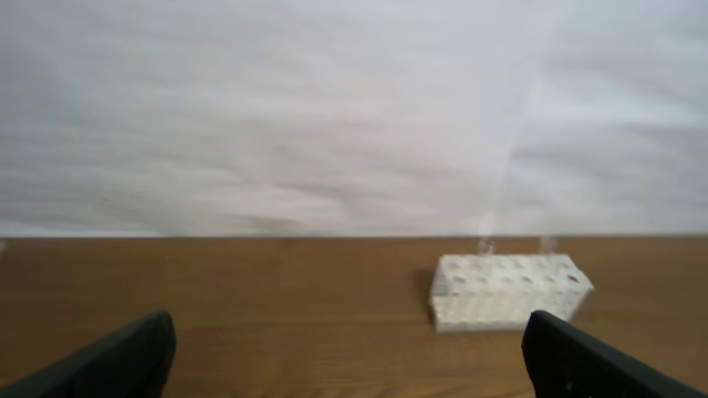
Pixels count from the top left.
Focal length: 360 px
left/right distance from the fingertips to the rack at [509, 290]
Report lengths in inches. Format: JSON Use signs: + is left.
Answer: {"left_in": -7.1}
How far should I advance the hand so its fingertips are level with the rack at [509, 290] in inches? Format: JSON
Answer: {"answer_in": 11.0}
